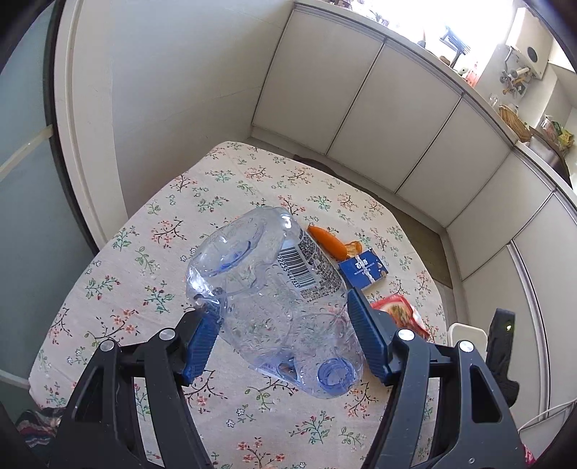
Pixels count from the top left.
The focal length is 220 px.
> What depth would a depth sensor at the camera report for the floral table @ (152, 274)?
about 9.5 inches
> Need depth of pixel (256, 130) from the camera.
about 40.2 inches
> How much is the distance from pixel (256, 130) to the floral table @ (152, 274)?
about 38.3 inches
